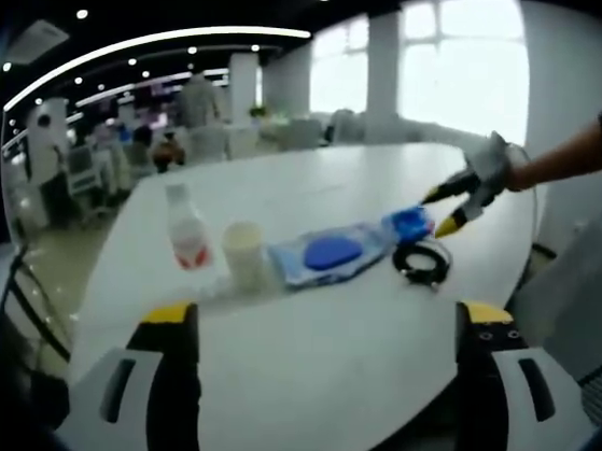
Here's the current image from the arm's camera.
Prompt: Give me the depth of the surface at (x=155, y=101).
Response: 227.3 cm

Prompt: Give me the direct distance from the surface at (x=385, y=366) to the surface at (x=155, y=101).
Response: 341.8 cm

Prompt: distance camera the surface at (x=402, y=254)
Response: 39.0 cm

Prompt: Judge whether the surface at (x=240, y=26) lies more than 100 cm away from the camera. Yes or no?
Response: Yes

